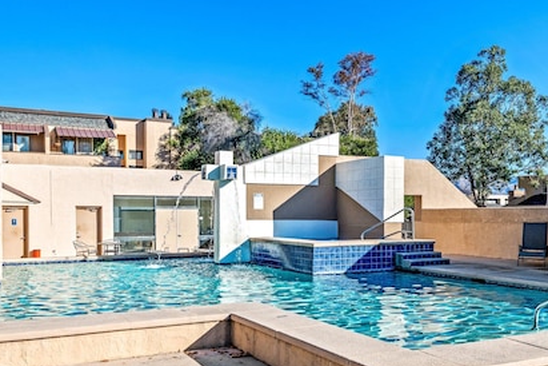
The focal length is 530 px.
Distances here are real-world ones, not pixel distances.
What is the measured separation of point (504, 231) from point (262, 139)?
18.7m

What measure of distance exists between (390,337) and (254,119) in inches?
1047

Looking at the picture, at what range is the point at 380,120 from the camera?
119 ft

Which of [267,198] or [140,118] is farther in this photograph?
[140,118]

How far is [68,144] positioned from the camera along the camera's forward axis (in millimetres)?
32763

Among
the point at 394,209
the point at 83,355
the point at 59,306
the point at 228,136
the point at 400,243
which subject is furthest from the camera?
the point at 228,136

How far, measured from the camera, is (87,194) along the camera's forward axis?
57.6 feet

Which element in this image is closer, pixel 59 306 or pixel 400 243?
pixel 59 306

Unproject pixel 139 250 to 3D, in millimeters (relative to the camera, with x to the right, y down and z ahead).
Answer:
(-4580, 2299, 18208)

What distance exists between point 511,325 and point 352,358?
4237 millimetres

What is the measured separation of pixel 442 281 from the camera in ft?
36.5

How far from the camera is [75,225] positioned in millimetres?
17462

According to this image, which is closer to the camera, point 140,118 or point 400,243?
point 400,243

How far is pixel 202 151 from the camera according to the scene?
30.7 m

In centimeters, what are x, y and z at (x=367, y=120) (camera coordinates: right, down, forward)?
(639, -423, 3588)

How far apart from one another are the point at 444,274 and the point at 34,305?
8094mm

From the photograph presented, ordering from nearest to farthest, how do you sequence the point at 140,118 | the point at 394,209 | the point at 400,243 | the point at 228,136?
the point at 400,243 → the point at 394,209 → the point at 228,136 → the point at 140,118

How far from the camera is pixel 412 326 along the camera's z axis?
691cm

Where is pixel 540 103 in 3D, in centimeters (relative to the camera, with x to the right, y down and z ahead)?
(1198, -356, 2331)

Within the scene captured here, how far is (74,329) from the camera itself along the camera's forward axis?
4.60m

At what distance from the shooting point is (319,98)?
35.6 meters

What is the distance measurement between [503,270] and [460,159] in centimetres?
1299

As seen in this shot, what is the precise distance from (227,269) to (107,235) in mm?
5755
